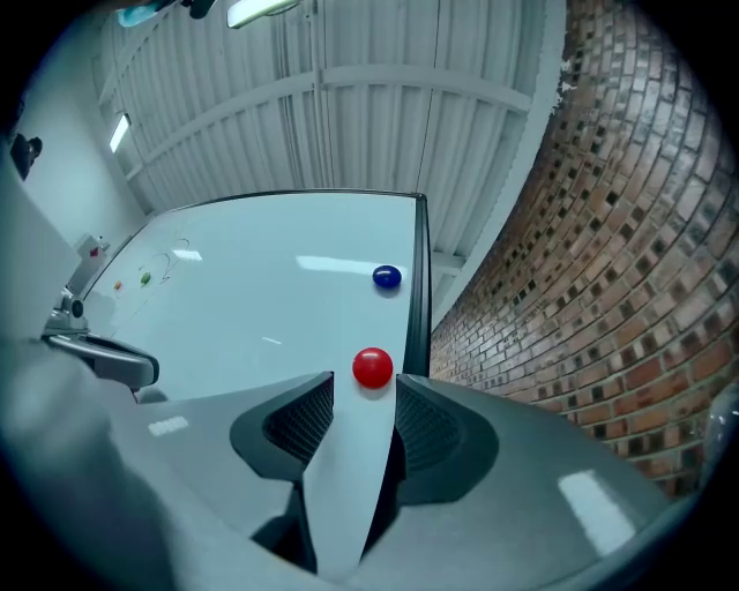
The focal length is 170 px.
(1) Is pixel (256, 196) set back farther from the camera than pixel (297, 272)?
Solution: yes
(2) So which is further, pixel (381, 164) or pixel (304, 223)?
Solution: It's pixel (381, 164).
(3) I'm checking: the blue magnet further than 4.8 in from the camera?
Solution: yes
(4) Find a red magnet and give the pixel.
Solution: (373, 367)
